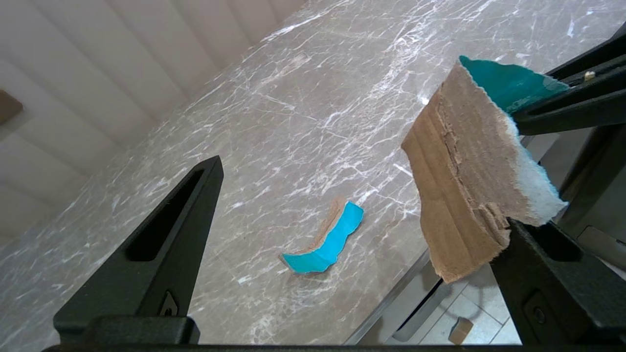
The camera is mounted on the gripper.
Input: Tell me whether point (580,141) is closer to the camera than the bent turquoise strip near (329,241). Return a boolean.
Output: False
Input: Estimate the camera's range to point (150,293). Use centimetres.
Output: Roughly 6.8 centimetres.
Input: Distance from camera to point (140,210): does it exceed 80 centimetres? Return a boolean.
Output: False
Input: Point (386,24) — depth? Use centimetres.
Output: Roughly 53.6 centimetres.
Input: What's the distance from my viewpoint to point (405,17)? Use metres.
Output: Roughly 0.530 metres.
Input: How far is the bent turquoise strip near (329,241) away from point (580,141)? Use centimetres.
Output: Roughly 75.1 centimetres.
